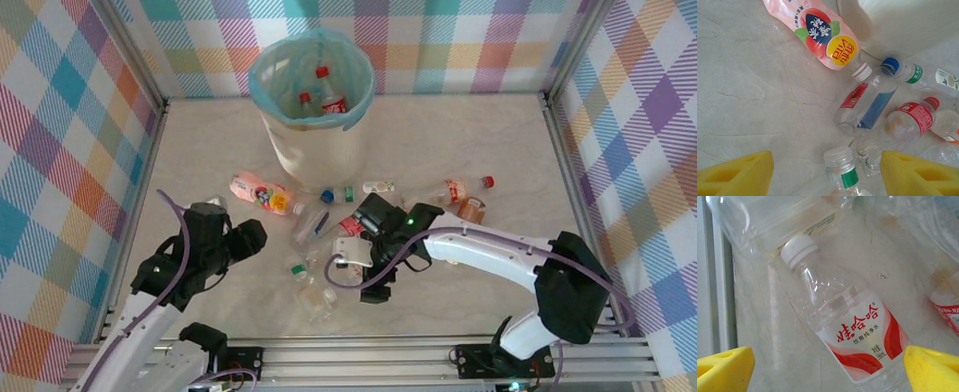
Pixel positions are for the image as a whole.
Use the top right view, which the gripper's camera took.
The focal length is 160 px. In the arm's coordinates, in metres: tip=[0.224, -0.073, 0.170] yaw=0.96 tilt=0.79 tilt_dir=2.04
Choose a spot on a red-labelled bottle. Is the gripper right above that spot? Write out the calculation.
Red-labelled bottle: at (912, 118)
Spot straight below the gripper: (780, 145)
Error right in the picture ≈ 0.203 m
Error up in the picture ≈ 0.040 m
Picture right, in the arm's axes = (cos(yaw), sin(yaw)) = (cos(0.96), sin(0.96)) = (0.574, 0.819)
Picture up, in the arm's axes = (-sin(yaw), cos(yaw)) = (-0.819, 0.574)
Move = error right × picture right + error up × picture up = 0.203 × (0.574, 0.819) + 0.040 × (-0.819, 0.574) = (0.084, 0.189) m
Goal = tip + move = (0.224, -0.073) + (0.084, 0.189) = (0.308, 0.116) m
Distance to move = √(0.084² + 0.189²) = 0.207 m
Lined up (within 0.02 m)? 0.207 ≥ 0.02, so no
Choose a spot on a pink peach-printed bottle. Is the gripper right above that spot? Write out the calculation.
Pink peach-printed bottle: at (824, 37)
Spot straight below the gripper: (780, 145)
Error right in the picture ≈ 0.040 m
Error up in the picture ≈ 0.148 m
Picture right, in the arm's axes = (cos(yaw), sin(yaw)) = (cos(0.96), sin(0.96)) = (0.574, 0.819)
Picture up, in the arm's axes = (-sin(yaw), cos(yaw)) = (-0.819, 0.574)
Move = error right × picture right + error up × picture up = 0.040 × (0.574, 0.819) + 0.148 × (-0.819, 0.574) = (-0.098, 0.118) m
Goal = tip + move = (0.224, -0.073) + (-0.098, 0.118) = (0.126, 0.045) m
Distance to move = √((-0.098)² + 0.118²) = 0.153 m
Lined up (within 0.02 m)? 0.153 ≥ 0.02, so no
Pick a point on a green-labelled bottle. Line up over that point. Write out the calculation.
Green-labelled bottle: at (841, 165)
Spot straight below the gripper: (780, 145)
Error right in the picture ≈ 0.075 m
Error up in the picture ≈ -0.027 m
Picture right, in the arm's axes = (cos(yaw), sin(yaw)) = (cos(0.96), sin(0.96)) = (0.574, 0.819)
Picture up, in the arm's axes = (-sin(yaw), cos(yaw)) = (-0.819, 0.574)
Move = error right × picture right + error up × picture up = 0.075 × (0.574, 0.819) + (-0.027) × (-0.819, 0.574) = (0.065, 0.046) m
Goal = tip + move = (0.224, -0.073) + (0.065, 0.046) = (0.289, -0.027) m
Distance to move = √(0.065² + 0.046²) = 0.080 m
Already lined up (within 0.02 m)? 0.080 ≥ 0.02, so no
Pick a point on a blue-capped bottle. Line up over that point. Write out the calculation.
Blue-capped bottle: at (869, 102)
Spot straight below the gripper: (780, 145)
Error right in the picture ≈ 0.121 m
Error up in the picture ≈ 0.063 m
Picture right, in the arm's axes = (cos(yaw), sin(yaw)) = (cos(0.96), sin(0.96)) = (0.574, 0.819)
Picture up, in the arm's axes = (-sin(yaw), cos(yaw)) = (-0.819, 0.574)
Move = error right × picture right + error up × picture up = 0.121 × (0.574, 0.819) + 0.063 × (-0.819, 0.574) = (0.018, 0.135) m
Goal = tip + move = (0.224, -0.073) + (0.018, 0.135) = (0.242, 0.062) m
Distance to move = √(0.018² + 0.135²) = 0.136 m
Already lined up (within 0.02 m)? 0.136 ≥ 0.02, so no
